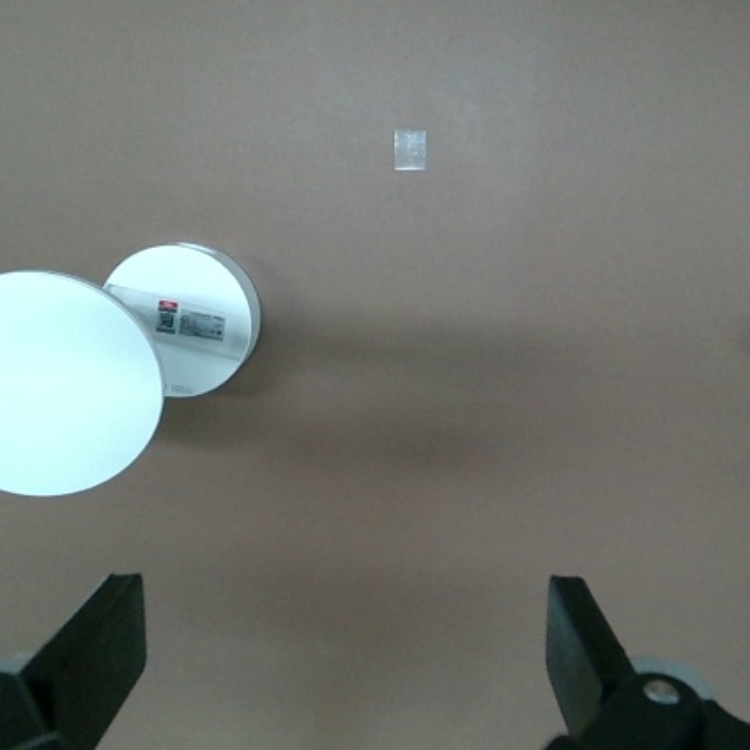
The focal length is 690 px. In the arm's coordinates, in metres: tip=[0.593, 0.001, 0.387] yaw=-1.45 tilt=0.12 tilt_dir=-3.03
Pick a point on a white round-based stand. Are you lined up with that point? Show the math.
White round-based stand: at (191, 294)
Spot straight below the gripper: (378, 307)
Offset right in the picture: about -0.140 m
Offset up in the picture: about 0.017 m
Picture right, in the arm's axes = (cos(yaw), sin(yaw)) = (cos(-1.45), sin(-1.45)) = (0.121, -0.993)
Picture up, in the arm's axes = (-sin(yaw), cos(yaw)) = (0.993, 0.121)
Move = offset right * picture right + offset up * picture up = -0.140 * (0.121, -0.993) + 0.017 * (0.993, 0.121) = (0.000, 0.141) m
New position = tip + move = (0.593, 0.001) + (0.000, 0.141) = (0.593, 0.142) m
Distance to move = sqrt(0.000^2 + 0.141^2) = 0.141 m
Lined up (within 0.02 m)? 0.141 >= 0.02, so no
